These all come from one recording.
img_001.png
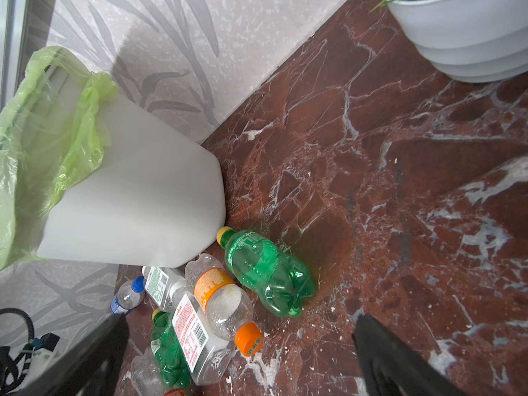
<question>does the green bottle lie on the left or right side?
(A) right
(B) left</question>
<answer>B</answer>
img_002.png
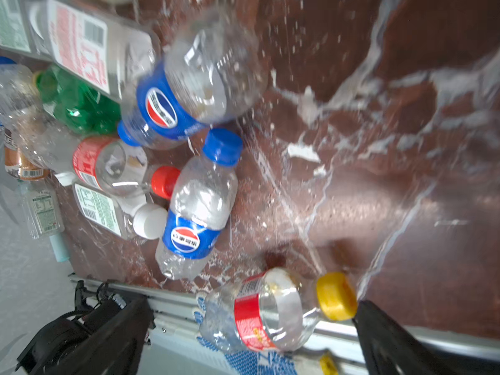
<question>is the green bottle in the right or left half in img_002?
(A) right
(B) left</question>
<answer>B</answer>
